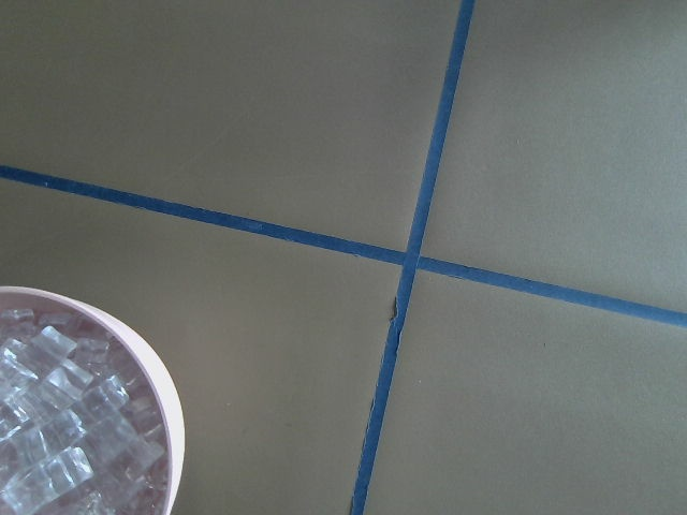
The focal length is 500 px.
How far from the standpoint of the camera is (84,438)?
30.9cm

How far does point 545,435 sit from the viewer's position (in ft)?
1.20

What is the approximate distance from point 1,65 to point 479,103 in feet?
1.24

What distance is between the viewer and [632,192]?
1.223 ft

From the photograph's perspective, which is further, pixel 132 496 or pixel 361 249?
pixel 361 249

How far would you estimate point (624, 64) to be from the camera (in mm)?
378

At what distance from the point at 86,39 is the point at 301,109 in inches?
7.12

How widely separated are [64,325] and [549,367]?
338mm

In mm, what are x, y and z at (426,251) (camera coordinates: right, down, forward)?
(62, -3, 375)

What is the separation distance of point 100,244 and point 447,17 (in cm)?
32.0

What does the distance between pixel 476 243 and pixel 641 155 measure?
0.14 m

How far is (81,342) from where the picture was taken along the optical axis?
0.32 metres

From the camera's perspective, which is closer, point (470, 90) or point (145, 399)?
point (145, 399)

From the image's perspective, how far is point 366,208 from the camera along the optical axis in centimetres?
37.8

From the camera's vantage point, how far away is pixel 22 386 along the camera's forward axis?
0.31 metres

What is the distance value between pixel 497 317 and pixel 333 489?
17.7cm

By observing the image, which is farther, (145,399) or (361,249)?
(361,249)

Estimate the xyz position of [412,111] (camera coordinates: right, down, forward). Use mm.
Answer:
(52, -111, 381)

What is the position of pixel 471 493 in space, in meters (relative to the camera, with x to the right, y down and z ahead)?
(0.093, 0.175, 0.365)

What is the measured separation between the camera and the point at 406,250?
37.6cm

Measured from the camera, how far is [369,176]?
0.38 m
